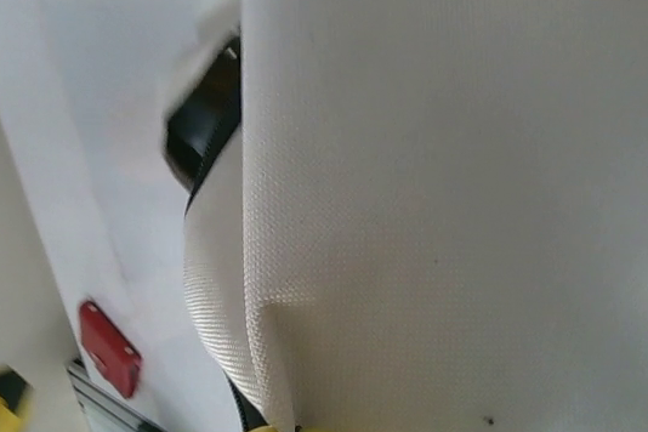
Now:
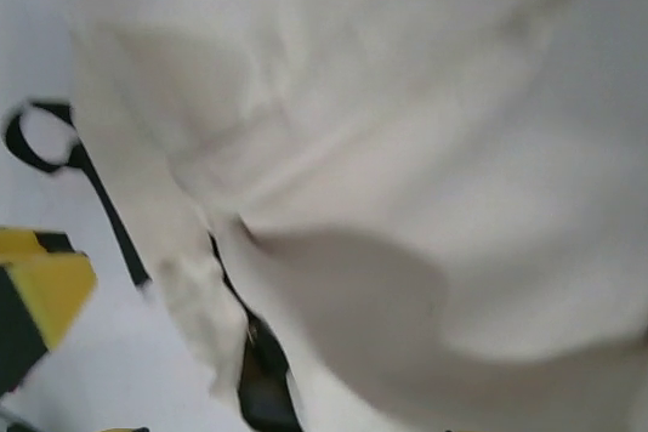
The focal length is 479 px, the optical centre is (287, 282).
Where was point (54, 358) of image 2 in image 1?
[157, 368]
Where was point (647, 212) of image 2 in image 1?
out of view
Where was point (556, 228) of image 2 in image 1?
out of view
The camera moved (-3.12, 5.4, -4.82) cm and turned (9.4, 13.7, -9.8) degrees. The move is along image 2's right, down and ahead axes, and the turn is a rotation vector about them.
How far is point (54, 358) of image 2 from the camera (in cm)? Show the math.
Match in image 1: (157, 368)
Lens distortion: small
With the camera's turn undone = (157, 368) rotated by (-9.4, -13.7, 9.8) degrees = (-9, 428)
Parallax in y = 428 − 358 = 70 px
Pixels from centre = 428 − 282 = 146 px
Depth = (focal length × move down − pixels from centre × move ahead) / parallax = (479 × 5.4 − 146 × (-4.82)) / 70 = (2586.6 − (-703.72)) / 70 = 3290.32 / 70 = 47.0 cm
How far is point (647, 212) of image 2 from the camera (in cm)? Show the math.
Match in image 1: out of view, so can't triangulate
Estimated depth ≈ 15.2 cm
